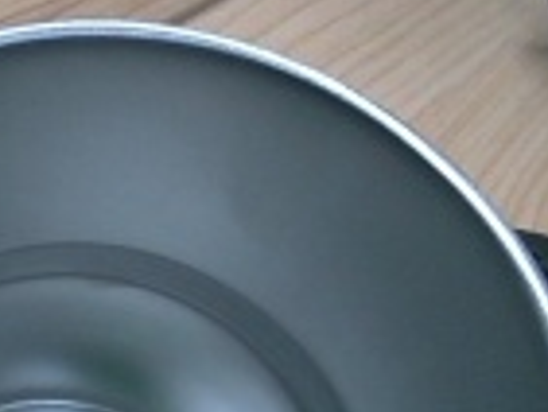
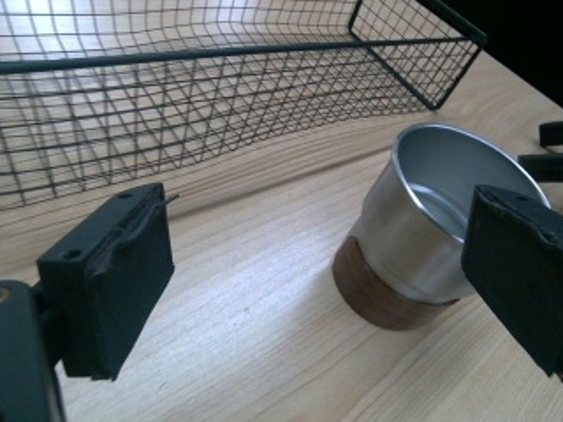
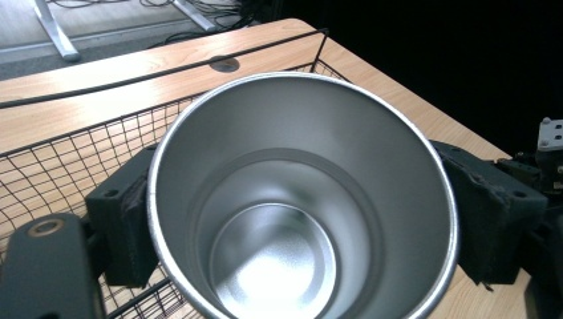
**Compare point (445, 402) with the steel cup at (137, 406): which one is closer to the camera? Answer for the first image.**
point (445, 402)

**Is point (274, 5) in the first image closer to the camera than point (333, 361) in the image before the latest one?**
no

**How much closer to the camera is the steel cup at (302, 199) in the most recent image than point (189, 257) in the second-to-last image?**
8.6 cm

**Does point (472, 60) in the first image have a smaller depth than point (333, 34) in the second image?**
yes

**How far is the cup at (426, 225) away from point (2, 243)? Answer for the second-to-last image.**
18.8 cm

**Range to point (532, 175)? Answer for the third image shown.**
31.1 cm

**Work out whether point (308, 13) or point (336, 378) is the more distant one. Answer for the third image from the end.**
point (308, 13)

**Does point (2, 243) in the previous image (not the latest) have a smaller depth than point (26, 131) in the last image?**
yes

